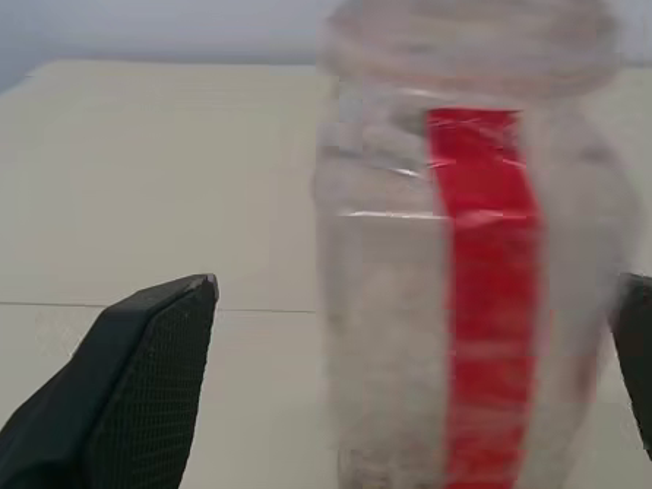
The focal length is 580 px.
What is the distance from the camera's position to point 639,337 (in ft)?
0.279

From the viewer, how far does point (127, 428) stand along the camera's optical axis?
6.6cm

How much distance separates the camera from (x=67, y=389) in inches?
2.50

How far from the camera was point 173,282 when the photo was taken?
0.097 m

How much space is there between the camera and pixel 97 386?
64mm

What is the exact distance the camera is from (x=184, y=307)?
0.282ft

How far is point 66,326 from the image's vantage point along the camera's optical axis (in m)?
0.259

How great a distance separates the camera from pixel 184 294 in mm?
89

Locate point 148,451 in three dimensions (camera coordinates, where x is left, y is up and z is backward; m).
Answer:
(0.021, -0.025, -0.071)

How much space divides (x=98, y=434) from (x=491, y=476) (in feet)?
0.209

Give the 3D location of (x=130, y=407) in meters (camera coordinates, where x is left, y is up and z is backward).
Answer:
(0.022, -0.019, -0.067)

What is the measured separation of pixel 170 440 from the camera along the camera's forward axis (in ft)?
0.253

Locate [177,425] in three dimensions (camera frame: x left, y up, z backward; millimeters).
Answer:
(20, -25, -81)
